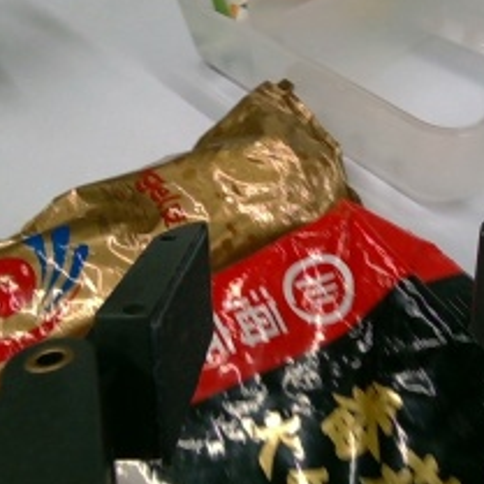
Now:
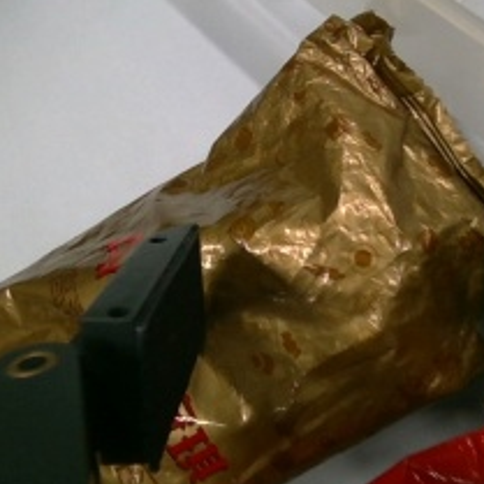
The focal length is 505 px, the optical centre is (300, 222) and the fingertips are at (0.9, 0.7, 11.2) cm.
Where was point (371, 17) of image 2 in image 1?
[285, 81]
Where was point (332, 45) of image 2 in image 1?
[266, 89]
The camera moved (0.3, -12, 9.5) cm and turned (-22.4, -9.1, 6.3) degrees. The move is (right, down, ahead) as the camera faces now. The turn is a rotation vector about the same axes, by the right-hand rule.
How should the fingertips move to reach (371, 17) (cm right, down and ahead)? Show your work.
In image 1: (285, 81)
Lens distortion: small
Without the rotation = (285, 81) rotated by (22.4, 9.1, -6.3) degrees = (340, -176)
Disparity in y = -176 - 17 = -193 px
Pixels from centre = -176 - 222 = -398 px
Depth = (focal length * move down - pixels from centre * move ahead) / disparity = (505 * (-12) - (-398) * 9.5) / (-193) = (-6060 - (-3781)) / (-193) = -2279 / (-193) = 11.8 cm
Right of the camera = (x - centre x) * depth / focal length = (371 - 300) * 11.8 / 505 = 1.7 cm
Down from the camera = (y - centre y) * depth / focal length = (17 - 222) * 11.8 / 505 = -4.8 cm
Offset = (right, down, depth) - fingertips = (1.7, -4.8, 11.8) - (0.9, 0.7, 11.2) = (0.8, -5.5, 0.6) cm
Between the fingers? no
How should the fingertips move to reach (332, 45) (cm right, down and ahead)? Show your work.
In image 1: (266, 89)
Lens distortion: small
Without the rotation = (266, 89) rotated by (22.4, 9.1, -6.3) degrees = (319, -159)
Disparity in y = -159 - 45 = -204 px
Pixels from centre = -159 - 222 = -381 px
Depth = (focal length * move down - pixels from centre * move ahead) / disparity = (505 * (-12) - (-381) * 9.5) / (-204) = (-6060 - (-3619.5)) / (-204) = -2440.5 / (-204) = 12.0 cm
Right of the camera = (x - centre x) * depth / focal length = (332 - 300) * 12.0 / 505 = 0.8 cm
Down from the camera = (y - centre y) * depth / focal length = (45 - 222) * 12.0 / 505 = -4.2 cm
Offset = (right, down, depth) - fingertips = (0.8, -4.2, 12.0) - (0.9, 0.7, 11.2) = (-0.1, -4.9, 0.8) cm
Between the fingers? no
